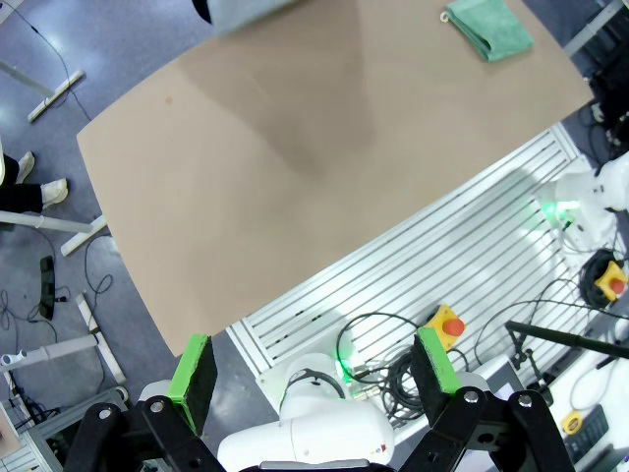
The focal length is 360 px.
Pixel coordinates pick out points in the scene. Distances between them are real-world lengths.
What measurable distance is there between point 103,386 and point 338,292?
1554 mm

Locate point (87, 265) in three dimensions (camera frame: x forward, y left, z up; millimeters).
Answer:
(1619, 1187, -125)

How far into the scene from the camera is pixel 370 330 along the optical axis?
2.614 feet

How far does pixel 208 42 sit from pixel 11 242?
1.969 meters

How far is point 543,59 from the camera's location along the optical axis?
680 mm

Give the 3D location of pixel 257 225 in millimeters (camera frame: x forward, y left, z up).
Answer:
(689, 107, 32)

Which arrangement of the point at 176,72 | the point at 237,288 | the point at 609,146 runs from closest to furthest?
the point at 237,288
the point at 176,72
the point at 609,146

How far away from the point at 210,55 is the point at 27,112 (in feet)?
6.729

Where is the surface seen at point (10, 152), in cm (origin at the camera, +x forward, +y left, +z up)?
(173.4, 206.3, 60.9)

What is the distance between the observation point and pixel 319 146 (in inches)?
27.31

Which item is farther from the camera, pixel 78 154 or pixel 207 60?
pixel 78 154

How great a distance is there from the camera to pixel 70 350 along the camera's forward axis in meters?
1.310

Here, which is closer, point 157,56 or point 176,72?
point 176,72

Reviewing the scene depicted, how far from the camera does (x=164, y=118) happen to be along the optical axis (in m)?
0.719

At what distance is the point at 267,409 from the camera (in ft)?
5.002

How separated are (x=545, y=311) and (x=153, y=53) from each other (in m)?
2.178

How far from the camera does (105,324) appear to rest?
1591mm

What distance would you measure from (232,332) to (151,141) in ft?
1.579

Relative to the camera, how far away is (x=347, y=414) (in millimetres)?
417

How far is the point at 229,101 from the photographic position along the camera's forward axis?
712 mm

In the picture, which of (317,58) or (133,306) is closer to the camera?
(317,58)

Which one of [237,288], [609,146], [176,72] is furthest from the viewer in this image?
[609,146]

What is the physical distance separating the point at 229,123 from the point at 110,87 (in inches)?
61.28
